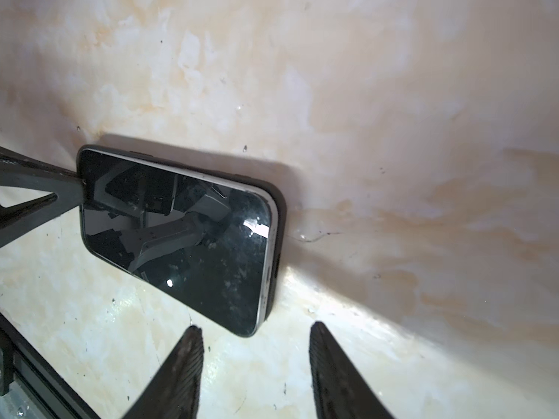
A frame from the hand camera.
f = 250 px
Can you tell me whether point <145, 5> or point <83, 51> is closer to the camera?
Point <145, 5>, I think.
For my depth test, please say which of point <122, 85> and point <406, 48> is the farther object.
Point <122, 85> is deeper.
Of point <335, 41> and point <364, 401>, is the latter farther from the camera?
no
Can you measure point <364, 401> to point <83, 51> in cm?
Around 22.8 centimeters.
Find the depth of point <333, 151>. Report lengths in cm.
I'd say 11.3 centimeters.
